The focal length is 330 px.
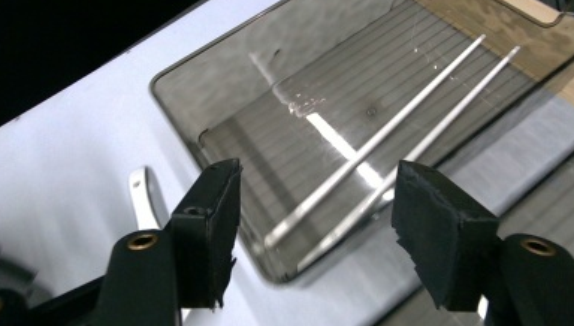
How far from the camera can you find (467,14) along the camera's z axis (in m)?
0.280

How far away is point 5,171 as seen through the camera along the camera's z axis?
0.300 metres

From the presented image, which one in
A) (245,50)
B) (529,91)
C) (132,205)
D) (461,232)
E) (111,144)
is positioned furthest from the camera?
(111,144)

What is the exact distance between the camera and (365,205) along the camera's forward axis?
0.232 meters

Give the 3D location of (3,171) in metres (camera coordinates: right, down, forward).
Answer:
(-0.265, 0.008, 0.300)

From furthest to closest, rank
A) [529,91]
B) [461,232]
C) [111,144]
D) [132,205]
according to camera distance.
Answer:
1. [111,144]
2. [132,205]
3. [529,91]
4. [461,232]

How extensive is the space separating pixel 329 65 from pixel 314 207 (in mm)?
131

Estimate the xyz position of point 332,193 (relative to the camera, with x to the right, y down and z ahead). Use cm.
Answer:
(3.4, 2.3, 24.0)

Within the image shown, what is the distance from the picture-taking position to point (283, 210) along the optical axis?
0.241 meters

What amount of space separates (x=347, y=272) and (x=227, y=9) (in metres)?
0.285

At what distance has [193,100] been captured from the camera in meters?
0.245

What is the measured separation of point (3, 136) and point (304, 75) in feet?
0.992

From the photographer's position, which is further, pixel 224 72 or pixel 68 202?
pixel 68 202

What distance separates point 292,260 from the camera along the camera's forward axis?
225mm

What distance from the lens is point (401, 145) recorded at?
0.247 metres

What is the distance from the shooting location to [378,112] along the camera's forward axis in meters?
0.261

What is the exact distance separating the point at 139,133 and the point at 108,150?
0.032 m

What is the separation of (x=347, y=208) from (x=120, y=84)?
254 millimetres

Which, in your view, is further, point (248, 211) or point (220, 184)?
point (248, 211)

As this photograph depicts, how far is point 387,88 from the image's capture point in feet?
0.884

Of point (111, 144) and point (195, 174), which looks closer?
point (195, 174)

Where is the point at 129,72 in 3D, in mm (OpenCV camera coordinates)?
(-160, -92, 327)

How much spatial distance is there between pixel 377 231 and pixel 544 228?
105 mm
